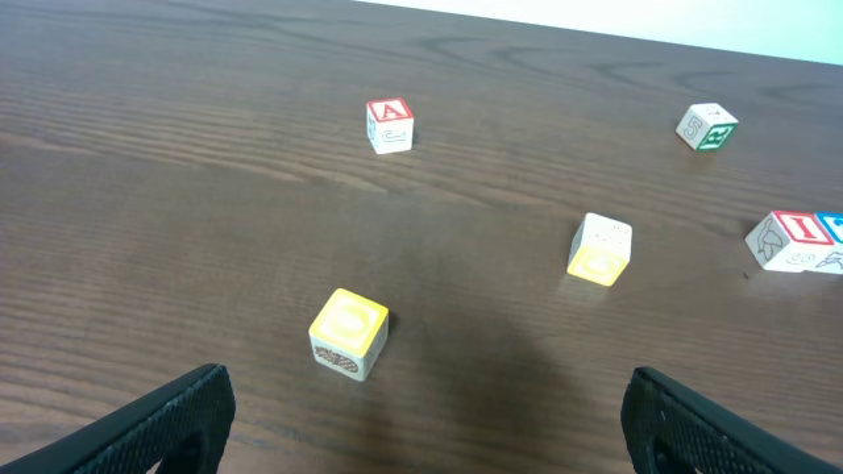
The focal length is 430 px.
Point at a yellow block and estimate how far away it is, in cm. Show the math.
Pixel: (347, 324)
Edges: (321, 309), (375, 333)
Span in pixels = √((375 − 321)² + (333 − 309)²) = 59 px
Actual span ≈ 3.0 cm
Depth = focal length × actual span ÷ span in pixels = 430 × 3.0 ÷ 59 = 21.9 cm
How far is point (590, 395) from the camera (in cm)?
22.7
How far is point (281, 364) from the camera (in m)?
0.22
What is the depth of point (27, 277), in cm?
24.3
